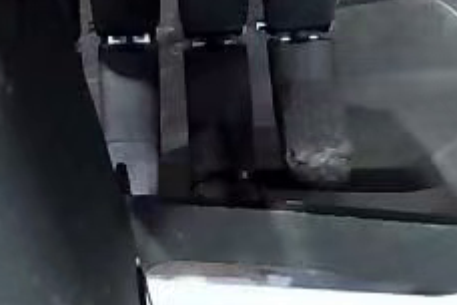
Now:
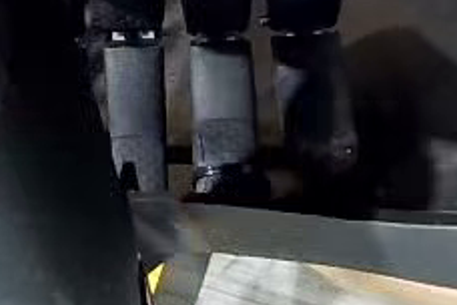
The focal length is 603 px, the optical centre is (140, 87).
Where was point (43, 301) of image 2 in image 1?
on the gripper
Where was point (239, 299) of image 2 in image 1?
out of view
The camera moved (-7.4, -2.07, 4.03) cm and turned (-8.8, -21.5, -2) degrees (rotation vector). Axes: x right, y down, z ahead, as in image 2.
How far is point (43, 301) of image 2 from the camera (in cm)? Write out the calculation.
In image 1: it moves with the camera, so can't triangulate
Estimated depth ≈ 6.8 cm
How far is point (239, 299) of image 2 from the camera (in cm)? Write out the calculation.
In image 1: out of view, so can't triangulate
Estimated depth ≈ 97.1 cm
